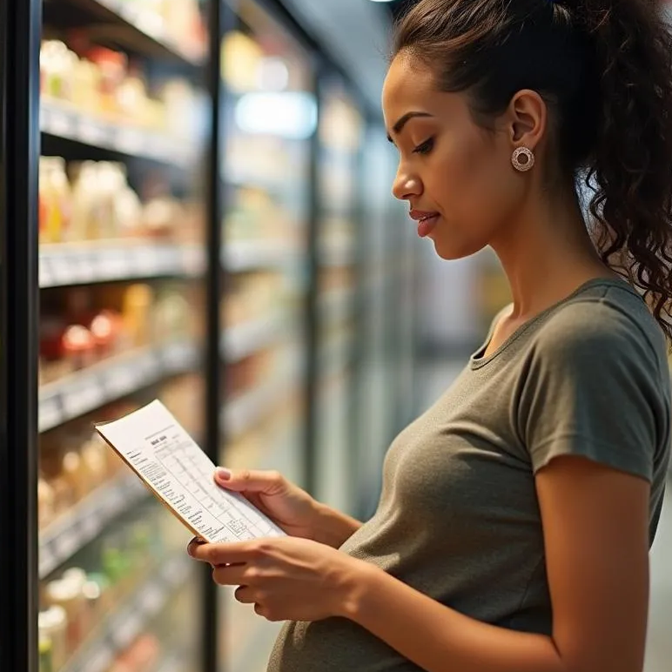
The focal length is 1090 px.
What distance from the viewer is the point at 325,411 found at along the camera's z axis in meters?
5.77

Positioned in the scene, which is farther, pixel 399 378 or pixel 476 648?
pixel 399 378

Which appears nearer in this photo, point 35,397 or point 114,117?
point 35,397

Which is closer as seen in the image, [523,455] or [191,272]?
[523,455]

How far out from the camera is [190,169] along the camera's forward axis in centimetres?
304

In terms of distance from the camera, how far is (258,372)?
15.0 ft

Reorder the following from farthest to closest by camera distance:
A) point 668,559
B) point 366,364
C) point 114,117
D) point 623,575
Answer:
point 366,364, point 668,559, point 114,117, point 623,575

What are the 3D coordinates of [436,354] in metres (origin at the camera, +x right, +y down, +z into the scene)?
(1.63, 0.30, 17.64)

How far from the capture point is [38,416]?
5.78 feet

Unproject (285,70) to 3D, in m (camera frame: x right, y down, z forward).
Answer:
(-0.21, -1.11, 4.59)

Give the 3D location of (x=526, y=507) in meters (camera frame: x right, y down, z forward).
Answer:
(0.21, 0.19, 1.22)

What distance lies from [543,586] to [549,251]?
40cm

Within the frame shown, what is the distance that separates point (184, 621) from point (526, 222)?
2191 millimetres

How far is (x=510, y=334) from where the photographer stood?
4.48ft

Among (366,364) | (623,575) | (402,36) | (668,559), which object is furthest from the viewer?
(366,364)

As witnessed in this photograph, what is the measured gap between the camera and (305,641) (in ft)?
4.52

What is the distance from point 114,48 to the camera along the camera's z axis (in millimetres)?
2987

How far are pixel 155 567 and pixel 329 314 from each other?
297 centimetres

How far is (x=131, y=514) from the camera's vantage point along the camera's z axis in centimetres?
311

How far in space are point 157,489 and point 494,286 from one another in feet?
54.9

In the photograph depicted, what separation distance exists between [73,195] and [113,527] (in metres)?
0.94

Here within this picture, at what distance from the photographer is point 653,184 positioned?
1323mm

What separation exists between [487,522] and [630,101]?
0.53m
